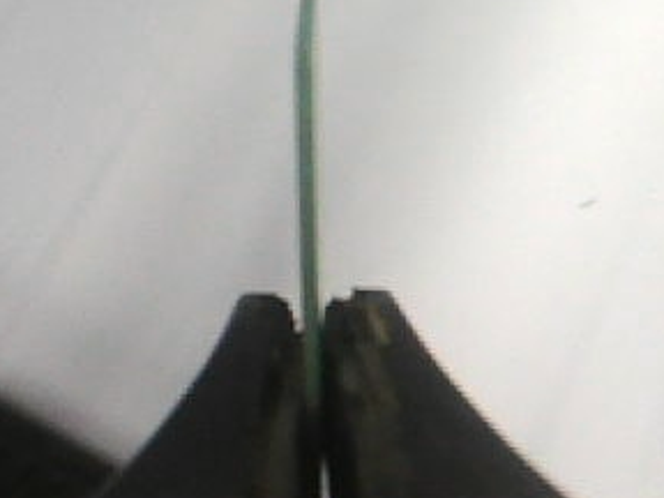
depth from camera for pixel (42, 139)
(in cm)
35.7 cm
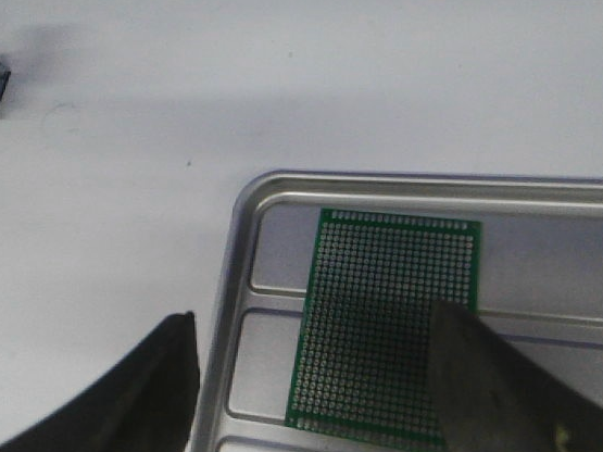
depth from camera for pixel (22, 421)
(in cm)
21.3 cm
